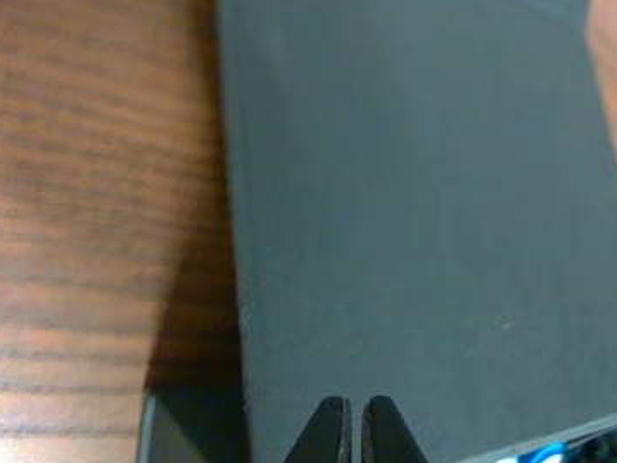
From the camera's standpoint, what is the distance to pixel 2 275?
16.1cm

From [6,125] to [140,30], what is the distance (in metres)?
0.046

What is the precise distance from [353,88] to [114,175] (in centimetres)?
7.6

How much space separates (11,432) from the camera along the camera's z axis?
16.9 cm

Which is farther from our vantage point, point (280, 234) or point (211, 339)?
point (211, 339)

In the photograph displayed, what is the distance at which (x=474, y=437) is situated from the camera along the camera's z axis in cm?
15.8

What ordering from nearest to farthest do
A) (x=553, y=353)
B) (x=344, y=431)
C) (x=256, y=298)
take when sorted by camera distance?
(x=344, y=431) < (x=256, y=298) < (x=553, y=353)

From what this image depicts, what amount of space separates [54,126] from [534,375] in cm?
16.5

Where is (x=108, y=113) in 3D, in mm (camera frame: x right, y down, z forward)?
(-58, -34, 167)

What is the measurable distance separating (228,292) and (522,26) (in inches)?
6.58

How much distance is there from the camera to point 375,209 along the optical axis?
16.2 cm

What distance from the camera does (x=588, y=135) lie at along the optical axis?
243mm

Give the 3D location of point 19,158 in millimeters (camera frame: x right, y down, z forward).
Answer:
(-78, -20, 158)

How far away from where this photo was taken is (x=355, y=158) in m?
0.163

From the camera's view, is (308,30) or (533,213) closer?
(308,30)

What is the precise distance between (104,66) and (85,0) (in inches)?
0.70

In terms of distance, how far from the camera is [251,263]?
137 millimetres

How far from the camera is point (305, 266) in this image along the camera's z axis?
0.143 m

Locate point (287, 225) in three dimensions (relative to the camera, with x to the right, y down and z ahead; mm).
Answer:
(-5, -2, 144)

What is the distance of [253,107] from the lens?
0.149 m

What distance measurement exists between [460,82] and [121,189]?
4.80 inches

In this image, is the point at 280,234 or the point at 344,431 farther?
the point at 280,234

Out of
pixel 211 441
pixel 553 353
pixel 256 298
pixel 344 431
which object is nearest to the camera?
pixel 344 431
